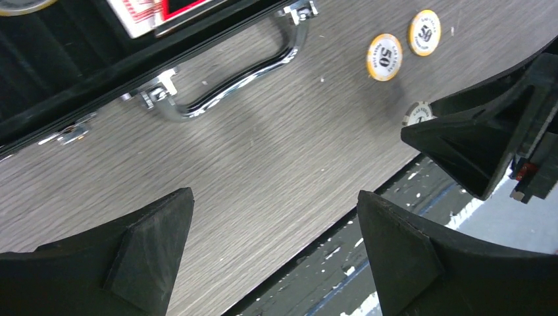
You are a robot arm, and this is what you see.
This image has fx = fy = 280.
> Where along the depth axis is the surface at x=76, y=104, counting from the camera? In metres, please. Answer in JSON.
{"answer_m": 0.138}
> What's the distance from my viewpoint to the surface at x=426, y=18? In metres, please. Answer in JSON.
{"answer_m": 0.261}
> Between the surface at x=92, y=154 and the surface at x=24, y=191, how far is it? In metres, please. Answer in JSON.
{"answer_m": 0.042}
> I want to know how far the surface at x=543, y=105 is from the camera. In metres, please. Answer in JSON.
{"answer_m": 0.138}
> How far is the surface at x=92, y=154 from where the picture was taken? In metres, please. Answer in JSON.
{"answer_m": 0.177}
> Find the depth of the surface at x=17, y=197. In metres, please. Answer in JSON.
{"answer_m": 0.167}
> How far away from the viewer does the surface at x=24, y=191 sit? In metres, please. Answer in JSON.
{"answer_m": 0.167}
